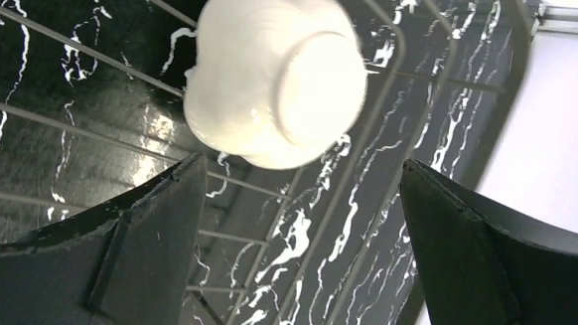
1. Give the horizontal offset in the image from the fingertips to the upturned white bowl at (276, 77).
1.0 cm left.
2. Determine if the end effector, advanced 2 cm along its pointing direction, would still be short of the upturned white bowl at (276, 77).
Yes.
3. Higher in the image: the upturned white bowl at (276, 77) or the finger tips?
The upturned white bowl at (276, 77).
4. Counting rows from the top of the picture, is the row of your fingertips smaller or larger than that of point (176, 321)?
Smaller.
